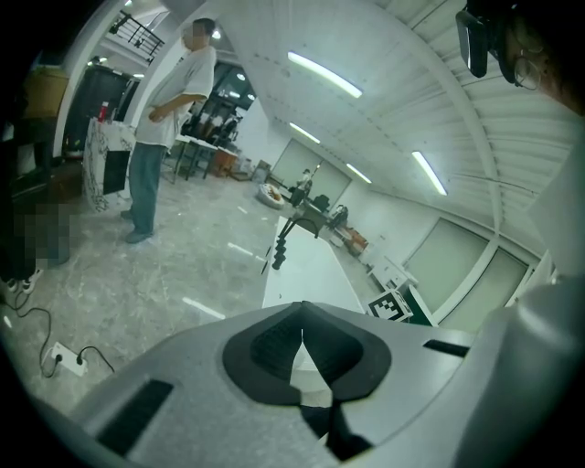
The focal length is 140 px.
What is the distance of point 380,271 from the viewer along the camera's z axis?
3271 millimetres

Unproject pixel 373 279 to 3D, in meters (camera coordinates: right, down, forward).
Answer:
(2.181, 1.267, 3.575)

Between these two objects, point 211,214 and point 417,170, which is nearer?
point 211,214

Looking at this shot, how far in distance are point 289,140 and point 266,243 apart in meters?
4.629

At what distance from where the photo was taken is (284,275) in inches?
57.65

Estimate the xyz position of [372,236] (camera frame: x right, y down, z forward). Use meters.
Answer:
(2.692, 0.048, 4.595)

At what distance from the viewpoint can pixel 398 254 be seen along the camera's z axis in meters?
3.405

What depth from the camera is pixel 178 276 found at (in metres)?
0.863

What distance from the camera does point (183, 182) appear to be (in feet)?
6.762

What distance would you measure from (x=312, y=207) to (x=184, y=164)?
2.739 meters

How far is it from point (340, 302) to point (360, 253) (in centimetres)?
392.9

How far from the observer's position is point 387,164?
128.44 inches

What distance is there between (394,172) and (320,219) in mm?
2878

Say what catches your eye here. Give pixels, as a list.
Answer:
- person (165,127)

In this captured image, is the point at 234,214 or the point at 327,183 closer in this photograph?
the point at 234,214

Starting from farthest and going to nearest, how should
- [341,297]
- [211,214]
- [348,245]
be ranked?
[348,245], [211,214], [341,297]

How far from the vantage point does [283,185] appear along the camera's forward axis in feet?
17.545

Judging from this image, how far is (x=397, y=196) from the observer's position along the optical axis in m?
4.313
